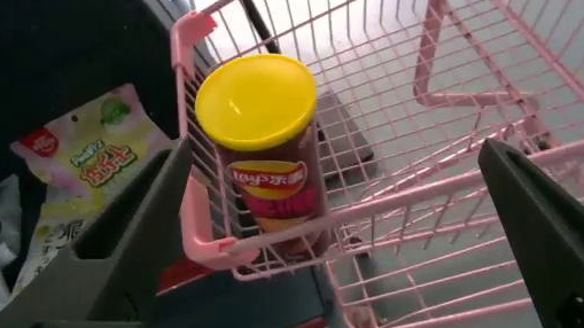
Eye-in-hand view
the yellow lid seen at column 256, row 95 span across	7 centimeters
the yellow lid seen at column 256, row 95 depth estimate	21 centimeters
